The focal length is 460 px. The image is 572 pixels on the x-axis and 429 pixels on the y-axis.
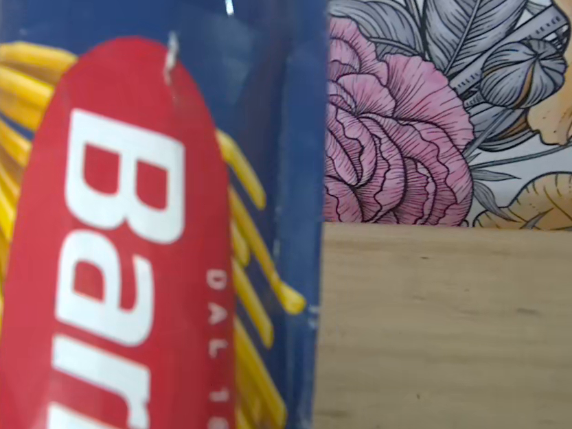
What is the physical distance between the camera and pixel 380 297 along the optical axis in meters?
0.230

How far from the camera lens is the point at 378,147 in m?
0.468

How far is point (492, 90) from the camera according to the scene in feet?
1.398

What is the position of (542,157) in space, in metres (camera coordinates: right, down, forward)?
(0.192, -0.041, 0.447)

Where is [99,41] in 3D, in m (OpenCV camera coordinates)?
(-0.024, -0.021, 0.057)

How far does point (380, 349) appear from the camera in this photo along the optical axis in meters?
0.208

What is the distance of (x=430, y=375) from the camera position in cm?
20.1

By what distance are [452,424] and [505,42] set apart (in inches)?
12.05

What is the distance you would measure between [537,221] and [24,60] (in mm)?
483

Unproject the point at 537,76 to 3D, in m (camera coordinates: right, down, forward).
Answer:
(0.174, -0.094, 0.417)

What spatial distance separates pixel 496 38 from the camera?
0.407 meters

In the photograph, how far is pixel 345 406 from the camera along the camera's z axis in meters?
0.186

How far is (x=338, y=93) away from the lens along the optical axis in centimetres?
44.7

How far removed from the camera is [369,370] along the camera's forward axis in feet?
0.652
